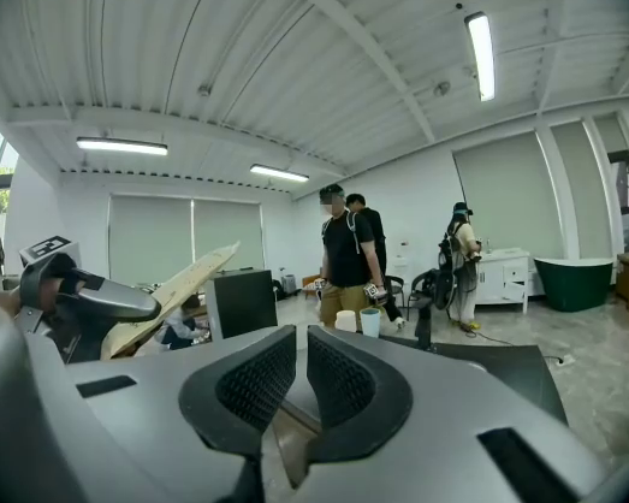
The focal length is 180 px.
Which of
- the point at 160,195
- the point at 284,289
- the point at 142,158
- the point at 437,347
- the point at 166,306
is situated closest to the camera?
the point at 166,306

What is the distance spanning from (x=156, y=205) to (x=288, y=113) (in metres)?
3.330

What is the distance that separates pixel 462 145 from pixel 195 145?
4341 mm

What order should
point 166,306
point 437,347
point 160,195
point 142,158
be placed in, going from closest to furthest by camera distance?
point 166,306 → point 437,347 → point 142,158 → point 160,195

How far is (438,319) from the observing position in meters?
2.215

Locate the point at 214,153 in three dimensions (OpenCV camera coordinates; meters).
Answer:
(-1.683, -1.642, 2.559)

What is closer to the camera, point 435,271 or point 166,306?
point 166,306

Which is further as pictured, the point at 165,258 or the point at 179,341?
the point at 165,258

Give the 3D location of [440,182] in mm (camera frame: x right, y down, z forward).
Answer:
(2153, -1126, 2622)

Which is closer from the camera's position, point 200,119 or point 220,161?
point 200,119

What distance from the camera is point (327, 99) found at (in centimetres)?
175.7

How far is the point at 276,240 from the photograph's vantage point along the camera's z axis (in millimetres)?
4829

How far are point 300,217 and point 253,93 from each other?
3.608 m

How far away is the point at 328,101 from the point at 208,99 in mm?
1418

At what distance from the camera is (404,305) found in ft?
9.517

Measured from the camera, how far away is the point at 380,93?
1.664m

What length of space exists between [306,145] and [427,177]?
7.180ft

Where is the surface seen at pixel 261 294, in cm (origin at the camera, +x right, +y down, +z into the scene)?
(-32.2, 26.5, 108.1)

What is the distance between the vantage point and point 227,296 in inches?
36.91

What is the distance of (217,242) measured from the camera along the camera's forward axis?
3.929 meters

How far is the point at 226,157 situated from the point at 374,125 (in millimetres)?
2534

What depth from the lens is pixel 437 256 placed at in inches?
108.38

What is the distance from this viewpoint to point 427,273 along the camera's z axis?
7.859 feet
